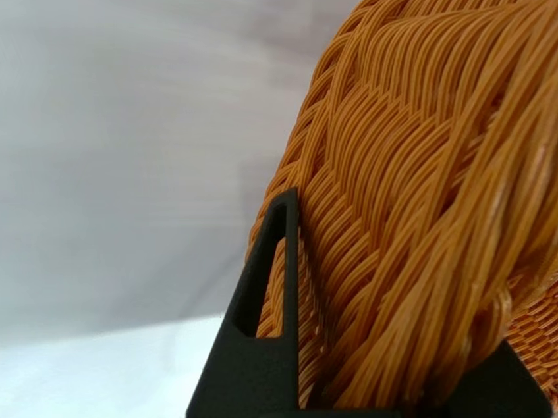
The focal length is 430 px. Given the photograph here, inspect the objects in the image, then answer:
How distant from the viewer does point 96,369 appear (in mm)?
253

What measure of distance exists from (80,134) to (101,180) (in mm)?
23

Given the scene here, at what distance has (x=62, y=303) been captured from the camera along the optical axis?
0.219m

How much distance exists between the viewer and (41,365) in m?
0.232

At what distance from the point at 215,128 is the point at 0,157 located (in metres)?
0.088

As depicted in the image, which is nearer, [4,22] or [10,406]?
[4,22]

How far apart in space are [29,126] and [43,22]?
3.9cm

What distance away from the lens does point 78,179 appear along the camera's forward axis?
0.628 ft

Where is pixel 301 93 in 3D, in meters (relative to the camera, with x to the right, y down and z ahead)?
(0.012, -0.061, 0.226)

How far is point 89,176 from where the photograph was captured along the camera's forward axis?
0.635 feet

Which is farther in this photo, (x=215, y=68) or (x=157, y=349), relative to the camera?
(x=157, y=349)

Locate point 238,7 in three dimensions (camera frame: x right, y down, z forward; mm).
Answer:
(-17, -87, 187)

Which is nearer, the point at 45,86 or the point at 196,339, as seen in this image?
the point at 45,86

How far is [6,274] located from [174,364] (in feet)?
0.407

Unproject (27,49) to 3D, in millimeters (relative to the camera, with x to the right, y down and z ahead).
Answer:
(-89, -57, 159)

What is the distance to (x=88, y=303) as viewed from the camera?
0.227 m

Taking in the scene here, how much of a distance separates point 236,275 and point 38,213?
118 mm

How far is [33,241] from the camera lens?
0.196 meters

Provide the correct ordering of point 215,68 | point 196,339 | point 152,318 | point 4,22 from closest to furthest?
point 4,22 < point 215,68 < point 152,318 < point 196,339

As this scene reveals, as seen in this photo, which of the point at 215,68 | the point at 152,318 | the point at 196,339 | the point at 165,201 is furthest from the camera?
the point at 196,339

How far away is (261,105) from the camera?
0.714 feet

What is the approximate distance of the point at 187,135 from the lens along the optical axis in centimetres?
20.6

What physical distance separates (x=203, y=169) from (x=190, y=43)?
0.201 feet
